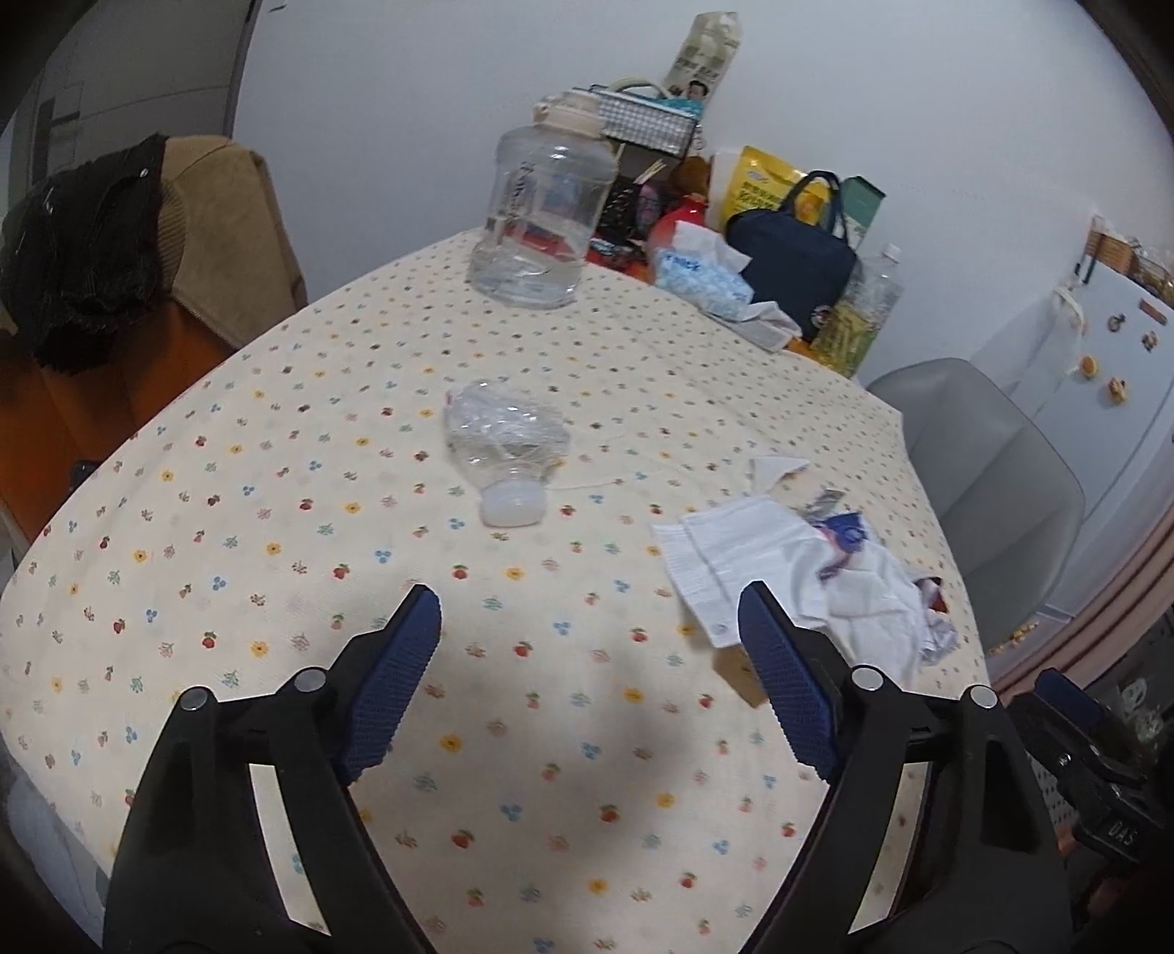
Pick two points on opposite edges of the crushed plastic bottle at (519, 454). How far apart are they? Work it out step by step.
Real size ~ 6.9 cm
Edges: (449, 454), (566, 454)
Size in pixels = 566 - 449 = 117 px
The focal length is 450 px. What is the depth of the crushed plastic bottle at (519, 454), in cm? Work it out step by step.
Distance = focal length * real size / size in pixels = 450 * 6.9 / 117 = 26.5 cm
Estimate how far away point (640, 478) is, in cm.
28.6
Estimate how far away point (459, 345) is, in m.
0.34
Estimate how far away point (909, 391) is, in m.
0.60
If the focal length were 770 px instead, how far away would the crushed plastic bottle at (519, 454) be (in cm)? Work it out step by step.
Distance = focal length * real size / size in pixels = 770 * 6.9 / 117 = 45.4 cm
